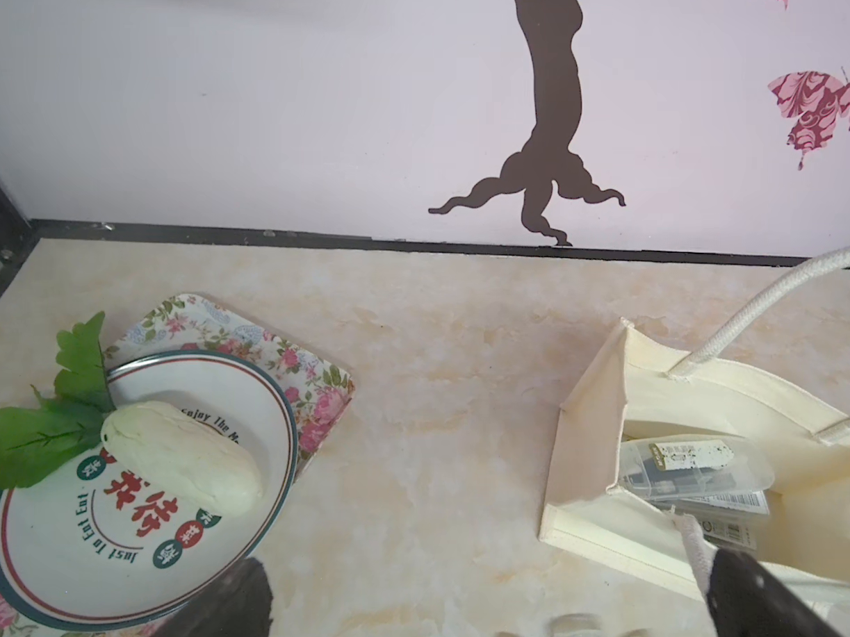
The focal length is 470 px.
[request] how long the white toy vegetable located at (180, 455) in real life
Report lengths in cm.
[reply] 12.5 centimetres.
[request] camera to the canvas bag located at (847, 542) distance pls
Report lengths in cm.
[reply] 32.7 centimetres.
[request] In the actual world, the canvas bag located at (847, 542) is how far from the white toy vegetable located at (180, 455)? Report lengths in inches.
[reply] 18.6 inches.
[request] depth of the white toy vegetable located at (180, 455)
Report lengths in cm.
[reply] 32.7 centimetres.
